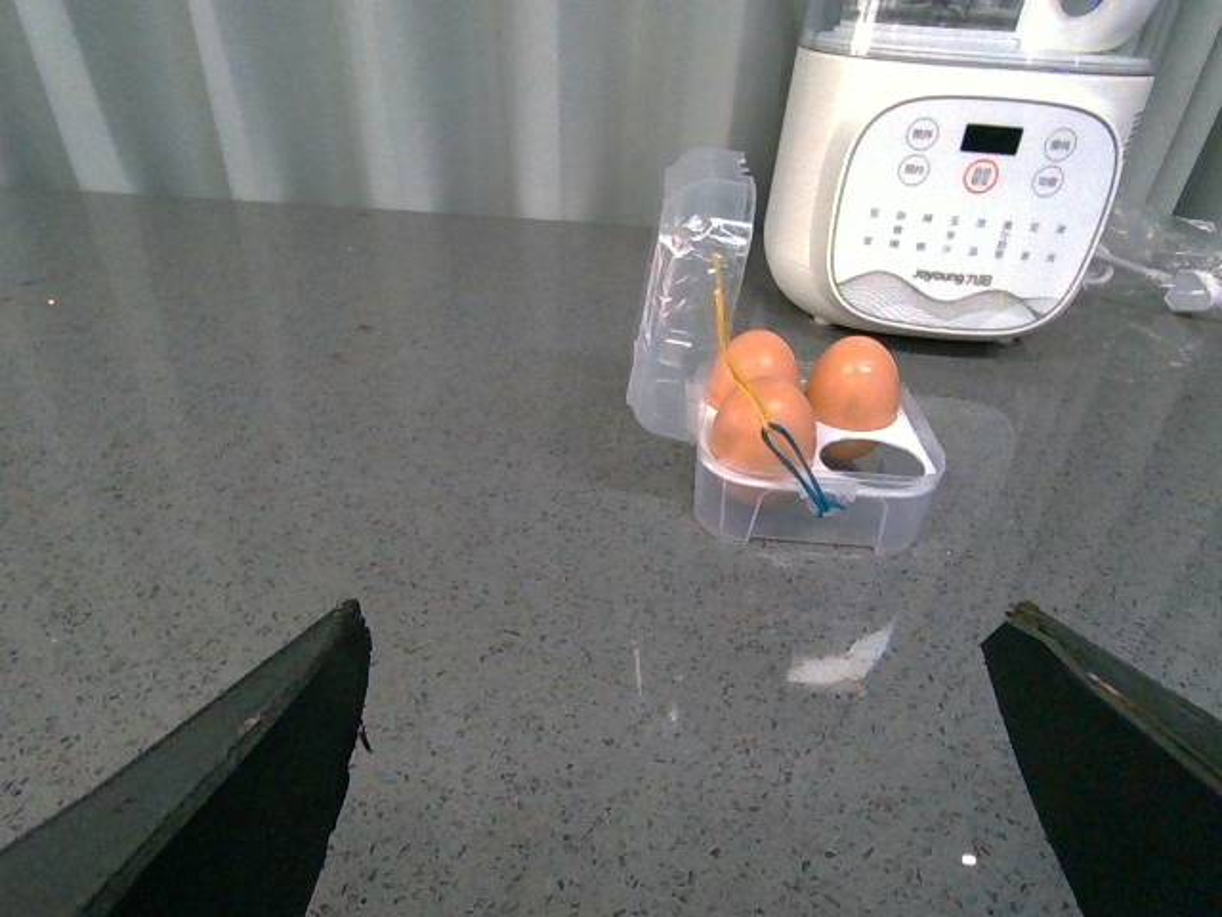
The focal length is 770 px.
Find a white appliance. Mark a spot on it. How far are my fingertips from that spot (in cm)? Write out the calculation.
Where the fingertips would meet: at (677, 631), depth ≈ 10.2 cm
White appliance: at (957, 134), depth ≈ 41.4 cm
Ahead = object depth - fingertip depth = 41.4 - 10.2 = 31.2 cm
Right of the fingertips ≈ 18.1 cm
Down from the fingertips ≈ -20.5 cm
Straight-line distance = sqrt(ahead^2 + right^2 + down^2) = sqrt(31.2^2 + 18.1^2 + (-20.5)^2) = 41.5 cm
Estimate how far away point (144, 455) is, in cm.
34.9
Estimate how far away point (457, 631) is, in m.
0.263
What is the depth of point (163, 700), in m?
0.233
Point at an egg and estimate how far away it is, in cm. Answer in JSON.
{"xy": [757, 352], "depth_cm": 32.8}
